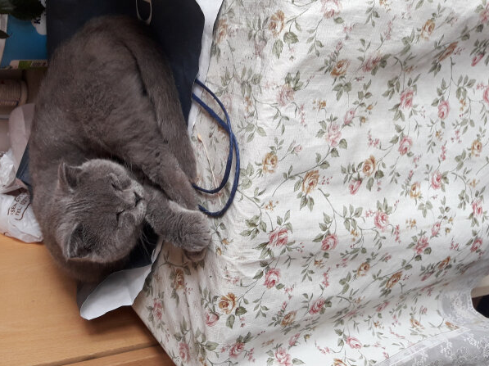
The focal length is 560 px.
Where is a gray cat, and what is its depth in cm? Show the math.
Pixel: (110, 151)
Endpoints: (106, 19), (115, 267)
Size in the image = sqrt((115 - 106)^2 + (267 - 19)^2) = 248 px
Physical size ≈ 34.4 cm
Distance = focal length * physical size / size in the image = 560 * 34.4 / 248 = 77.7 cm
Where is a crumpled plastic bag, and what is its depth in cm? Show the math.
Pixel: (4, 185)
Endpoints: (4, 234), (12, 111)
Size in the image = sqrt((12 - 4)^2 + (234 - 111)^2) = 123 px
Physical size ≈ 22.1 cm
Distance = focal length * physical size / size in the image = 560 * 22.1 / 123 = 100.6 cm
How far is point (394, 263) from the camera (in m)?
0.783
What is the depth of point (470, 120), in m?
0.799
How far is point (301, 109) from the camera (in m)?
0.657
